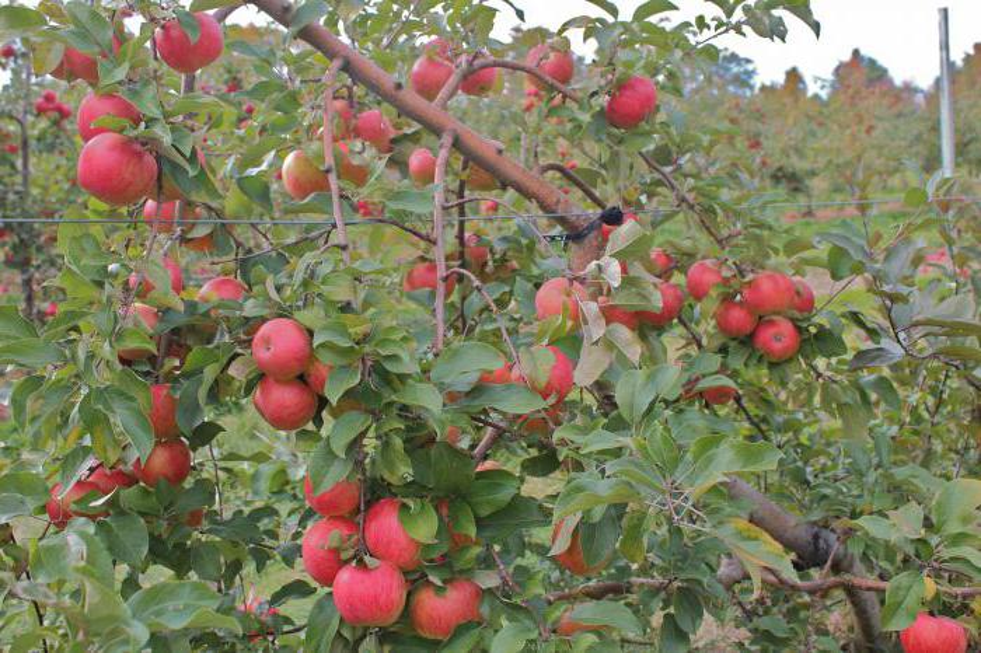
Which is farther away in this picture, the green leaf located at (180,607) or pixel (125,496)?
Pixel (125,496)

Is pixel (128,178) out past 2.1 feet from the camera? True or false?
True

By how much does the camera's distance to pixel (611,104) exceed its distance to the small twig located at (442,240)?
0.9 feet

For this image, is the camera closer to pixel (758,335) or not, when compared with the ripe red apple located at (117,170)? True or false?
False

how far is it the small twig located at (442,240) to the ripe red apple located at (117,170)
1.1 feet

